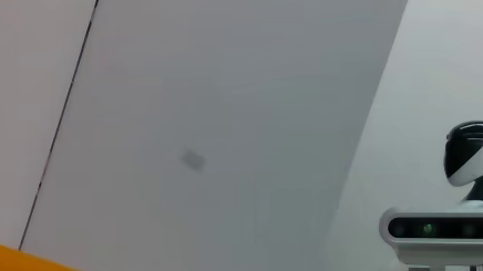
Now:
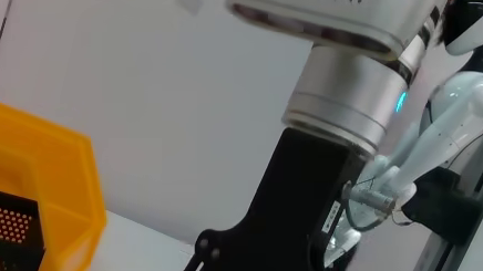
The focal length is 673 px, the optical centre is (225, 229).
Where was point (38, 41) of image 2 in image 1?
[67, 199]
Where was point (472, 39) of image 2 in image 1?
[472, 171]
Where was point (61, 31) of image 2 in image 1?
[87, 190]
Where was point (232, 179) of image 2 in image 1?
out of view
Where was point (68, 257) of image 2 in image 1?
out of view
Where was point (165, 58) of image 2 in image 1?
[175, 207]
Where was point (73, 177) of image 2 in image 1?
out of view
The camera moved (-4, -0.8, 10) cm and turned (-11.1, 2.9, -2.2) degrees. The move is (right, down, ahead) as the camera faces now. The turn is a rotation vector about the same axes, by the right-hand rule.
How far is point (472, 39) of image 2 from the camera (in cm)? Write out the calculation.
Match in image 1: (472, 171)
Lens distortion: small
Corrected for the turn = (472, 171) rotated by (11.1, -2.9, 2.2) degrees = (446, 47)
Shift in x = 446 - 472 = -26 px
Pixels from centre = 446 - 225 = 221 px
Depth = (focal length · move right - pixels from centre · move ahead) / shift = (673 · (-4) - 221 · 10) / (-26) = (-2692 - 2210) / (-26) = -4902 / (-26) = 188.5 cm
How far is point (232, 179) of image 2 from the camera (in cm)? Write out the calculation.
Match in image 1: out of view, so can't triangulate
Estimated depth ≈ 80.6 cm
